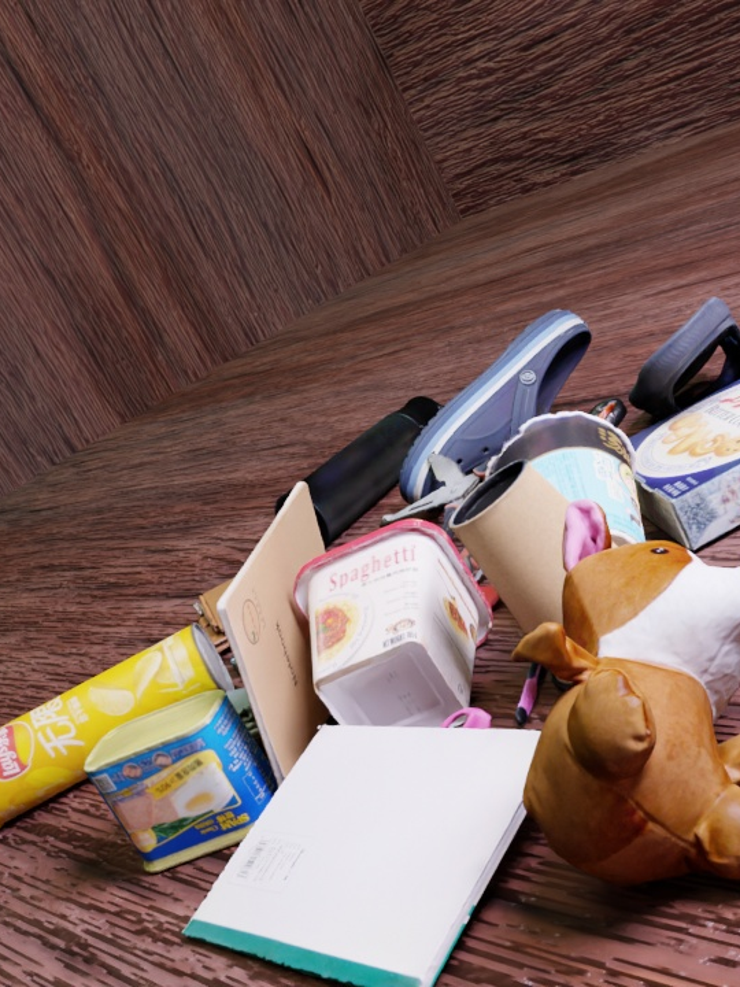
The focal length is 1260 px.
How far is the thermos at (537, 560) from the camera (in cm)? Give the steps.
Edges: (470, 492), (558, 623)
Physical span parallel to the image plane ≈ 9.5 cm
Span in the image = √((558 − 470)² + (623 − 492)²) = 158 px
Depth = focal length × physical span / span in the image = 1260 × 9.5 / 158 = 75.8 cm
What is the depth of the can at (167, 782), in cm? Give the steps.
Edges: (115, 817), (254, 740)
Physical span parallel to the image plane ≈ 10.2 cm
Span in the image = √((254 − 115)² + (817 − 740)²) = 159 px
Depth = focal length × physical span / span in the image = 1260 × 10.2 / 159 = 80.8 cm
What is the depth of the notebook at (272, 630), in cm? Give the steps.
Edges: (276, 515), (282, 782)
Physical span parallel to the image plane ≈ 18.4 cm
Span in the image = √((282 − 276)² + (782 − 515)²) = 267 px
Depth = focal length × physical span / span in the image = 1260 × 18.4 / 267 = 86.8 cm
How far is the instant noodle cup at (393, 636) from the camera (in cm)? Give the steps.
Edges: (395, 523), (395, 726)
Physical span parallel to the image plane ≈ 13.4 cm
Span in the image = 726 − 523 = 203 px
Depth = focal length × physical span / span in the image = 1260 × 13.4 / 203 = 83.2 cm
